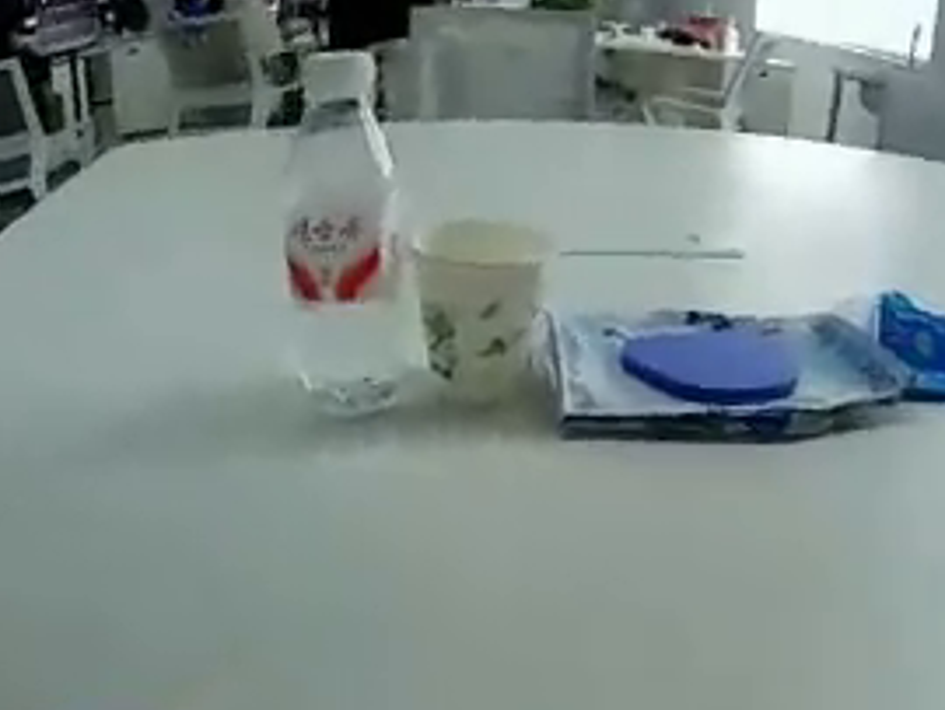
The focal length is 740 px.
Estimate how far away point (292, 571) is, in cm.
27.5
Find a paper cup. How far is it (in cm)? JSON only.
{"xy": [474, 267], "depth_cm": 33.5}
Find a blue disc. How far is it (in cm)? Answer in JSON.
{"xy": [708, 365], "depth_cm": 41.3}
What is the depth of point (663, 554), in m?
0.299
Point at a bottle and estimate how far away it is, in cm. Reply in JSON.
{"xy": [341, 253], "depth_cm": 31.8}
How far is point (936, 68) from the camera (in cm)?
262.3
